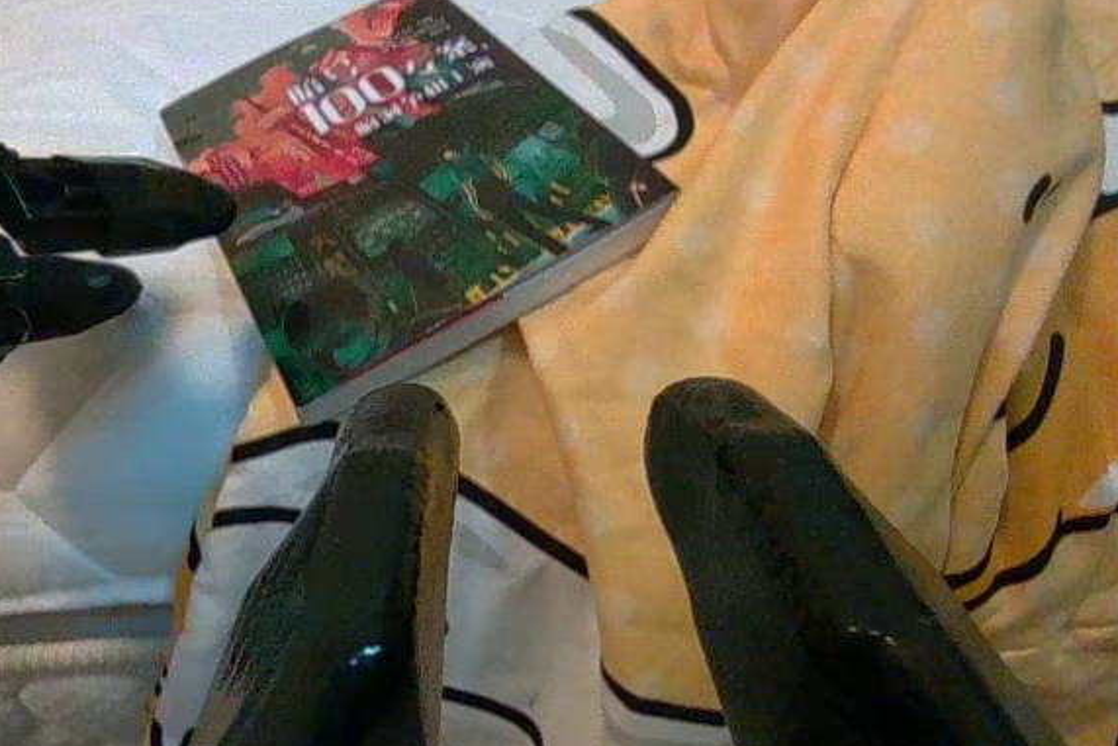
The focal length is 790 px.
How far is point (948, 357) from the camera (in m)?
0.225
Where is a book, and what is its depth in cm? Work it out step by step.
Location: (418, 175)
Edge pixels: (232, 269), (570, 96)
Apparent size = √((570 - 232)² + (269 - 96)²) = 380 px
Actual size ≈ 14.3 cm
Distance from the camera = focal length × actual size / apparent size = 790 × 14.3 / 380 = 29.7 cm
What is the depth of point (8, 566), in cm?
28.6
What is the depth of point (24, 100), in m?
0.391
